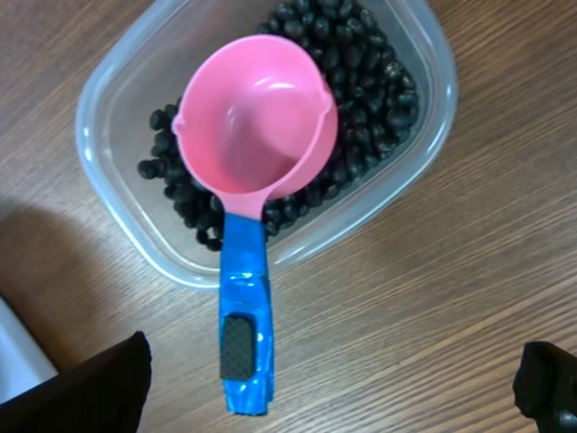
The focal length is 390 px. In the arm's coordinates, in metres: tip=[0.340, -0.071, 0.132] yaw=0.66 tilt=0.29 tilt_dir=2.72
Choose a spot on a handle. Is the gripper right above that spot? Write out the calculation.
Handle: at (245, 337)
Going straight down, the gripper lands at: (374, 234)
Offset right in the picture: about -0.046 m
Offset up in the picture: about -0.025 m
Picture right, in the arm's axes = (cos(yaw), sin(yaw)) = (cos(0.66), sin(0.66)) = (0.790, 0.613)
Picture up, in the arm's axes = (-sin(yaw), cos(yaw)) = (-0.613, 0.790)
Move = offset right * picture right + offset up * picture up = -0.046 * (0.790, 0.613) + (-0.025) * (-0.613, 0.790) = (-0.021, -0.048) m
Target = tip + move = (0.340, -0.071) + (-0.021, -0.048) = (0.319, -0.119) m
Distance to move = sqrt((-0.021)^2 + (-0.048)^2) = 0.052 m
Lined up (within 0.02 m)? 0.052 >= 0.02, so no
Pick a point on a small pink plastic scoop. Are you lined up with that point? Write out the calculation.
Small pink plastic scoop: at (256, 119)
Going straight down, the gripper lands at: (374, 234)
Offset right in the picture: about -0.059 m
Offset up in the picture: about 0.066 m
Picture right, in the arm's axes = (cos(yaw), sin(yaw)) = (cos(0.66), sin(0.66)) = (0.790, 0.613)
Picture up, in the arm's axes = (-sin(yaw), cos(yaw)) = (-0.613, 0.790)
Move = offset right * picture right + offset up * picture up = -0.059 * (0.790, 0.613) + 0.066 * (-0.613, 0.790) = (-0.087, 0.016) m
Target = tip + move = (0.340, -0.071) + (-0.087, 0.016) = (0.253, -0.055) m
Distance to move = sqrt((-0.087)^2 + 0.016^2) = 0.088 m
Lined up (within 0.02 m)? 0.088 >= 0.02, so no
